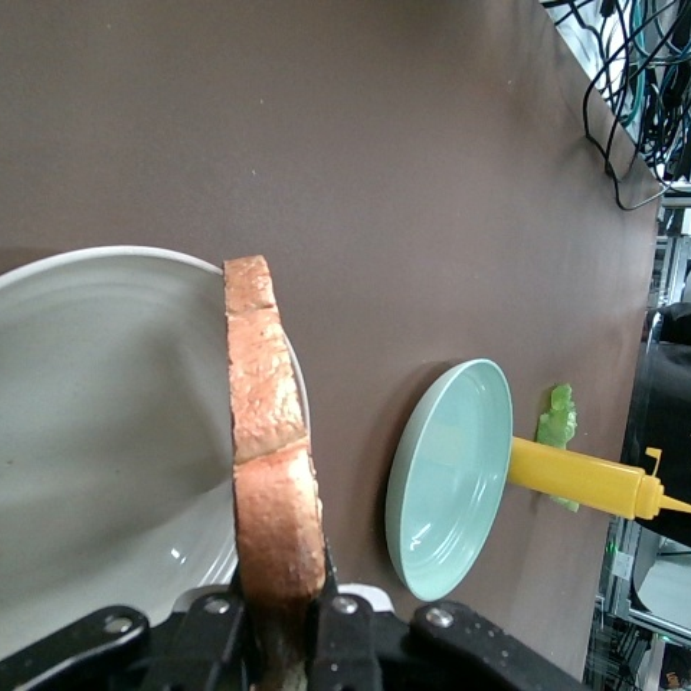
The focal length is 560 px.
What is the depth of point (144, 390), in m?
0.233
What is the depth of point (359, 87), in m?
0.322
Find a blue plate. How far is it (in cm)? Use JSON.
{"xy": [448, 478], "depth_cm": 49.3}
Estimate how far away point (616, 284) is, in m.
0.930
